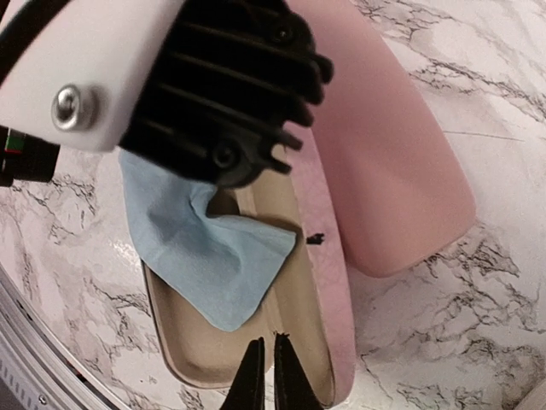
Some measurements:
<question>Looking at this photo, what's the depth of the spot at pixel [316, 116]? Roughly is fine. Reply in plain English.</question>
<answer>In camera coordinates, the spot at pixel [316, 116] has a depth of 13 centimeters.</answer>
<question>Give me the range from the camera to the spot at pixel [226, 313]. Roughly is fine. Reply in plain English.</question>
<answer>The distance from the camera to the spot at pixel [226, 313] is 14 centimeters.</answer>
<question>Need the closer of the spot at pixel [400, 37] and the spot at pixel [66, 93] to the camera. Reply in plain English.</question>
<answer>Measured from the camera, the closer of the spot at pixel [400, 37] and the spot at pixel [66, 93] is the spot at pixel [66, 93].</answer>
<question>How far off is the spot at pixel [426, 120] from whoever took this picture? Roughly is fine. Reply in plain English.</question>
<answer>From the lens, the spot at pixel [426, 120] is about 12 centimeters away.</answer>
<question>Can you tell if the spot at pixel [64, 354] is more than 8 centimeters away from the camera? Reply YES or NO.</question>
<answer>YES</answer>
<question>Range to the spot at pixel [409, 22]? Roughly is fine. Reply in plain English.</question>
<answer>The spot at pixel [409, 22] has a depth from the camera of 16 centimeters.</answer>
